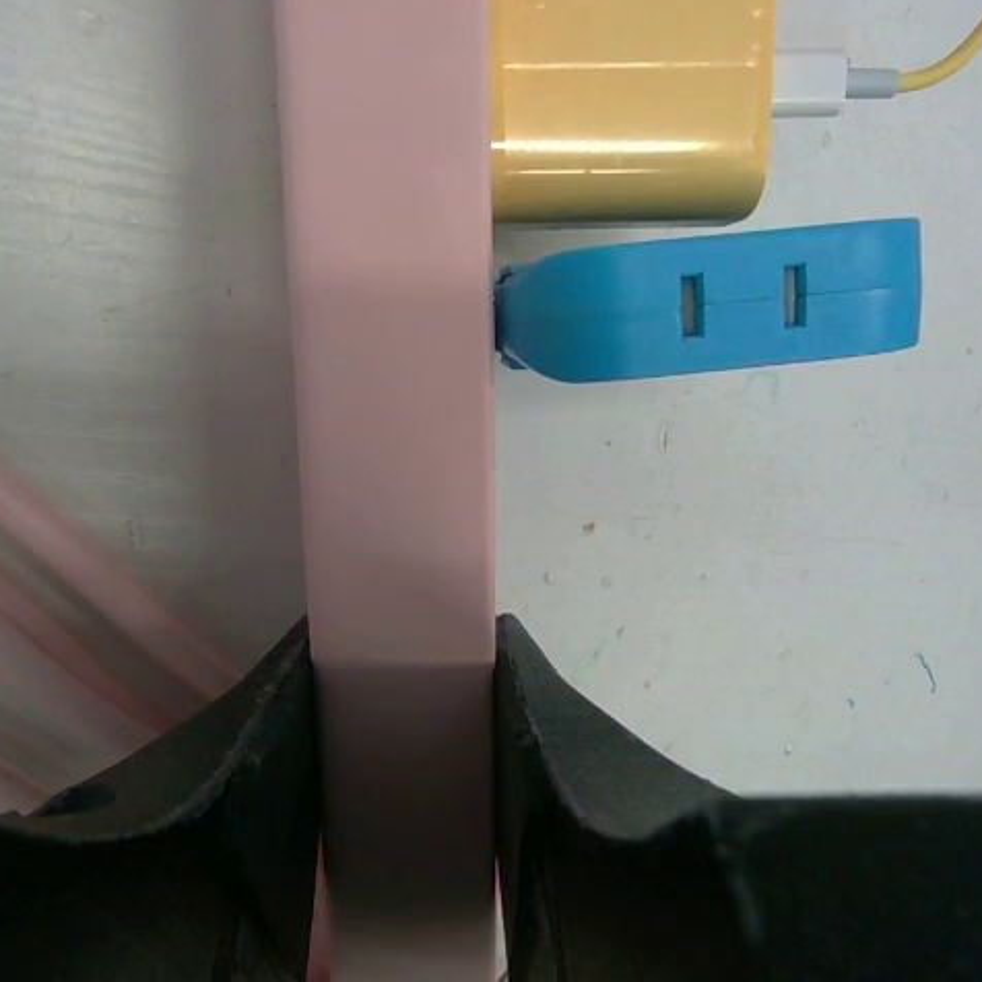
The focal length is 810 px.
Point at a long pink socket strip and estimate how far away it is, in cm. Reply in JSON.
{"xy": [388, 304], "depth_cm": 10.4}
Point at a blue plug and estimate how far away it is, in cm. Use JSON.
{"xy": [712, 296], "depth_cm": 9.5}
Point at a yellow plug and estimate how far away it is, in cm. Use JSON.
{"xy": [632, 106], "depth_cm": 11.2}
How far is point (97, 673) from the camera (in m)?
0.14
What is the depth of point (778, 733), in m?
0.25
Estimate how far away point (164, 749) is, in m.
0.09
